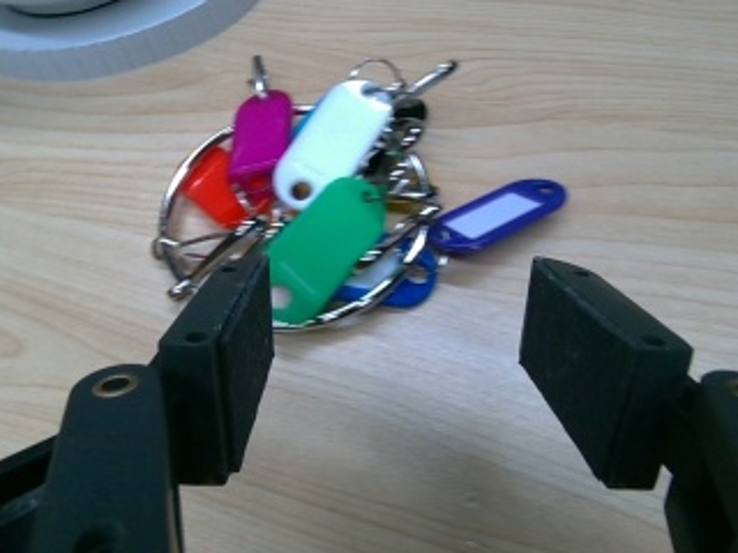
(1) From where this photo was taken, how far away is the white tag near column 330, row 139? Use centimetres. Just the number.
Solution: 15.1
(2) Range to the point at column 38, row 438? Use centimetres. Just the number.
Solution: 13.3
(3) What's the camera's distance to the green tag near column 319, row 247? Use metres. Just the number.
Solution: 0.138
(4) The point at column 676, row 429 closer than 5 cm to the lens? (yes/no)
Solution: No
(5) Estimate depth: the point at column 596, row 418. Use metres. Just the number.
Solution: 0.077
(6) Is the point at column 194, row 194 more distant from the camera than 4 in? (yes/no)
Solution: Yes
